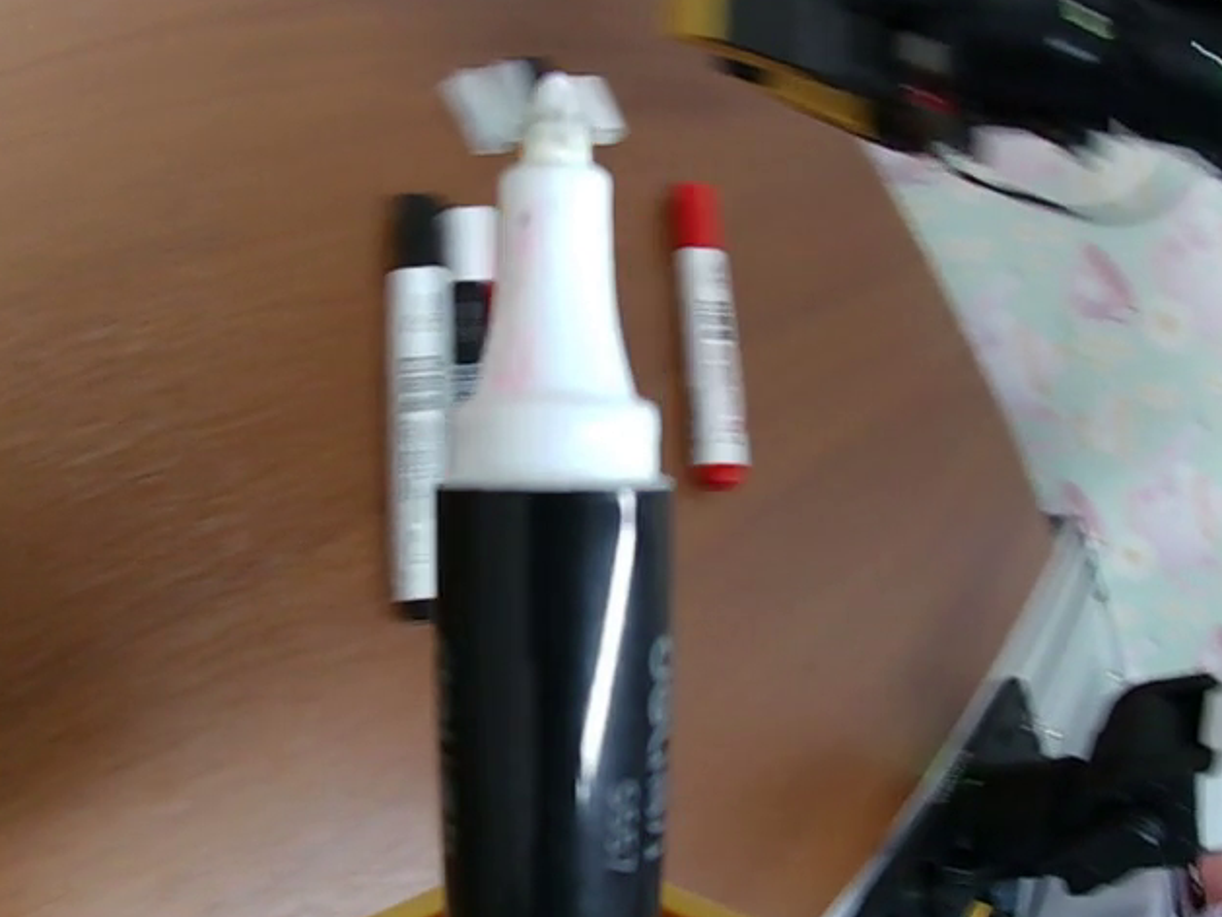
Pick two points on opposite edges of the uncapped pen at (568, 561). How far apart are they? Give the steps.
True size ≈ 1.5 cm
Endpoints: (436, 561), (671, 561)
Apparent size = 671 − 436 = 235 px
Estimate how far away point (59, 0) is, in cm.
21.5
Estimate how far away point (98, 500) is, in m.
0.20
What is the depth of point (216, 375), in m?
0.22
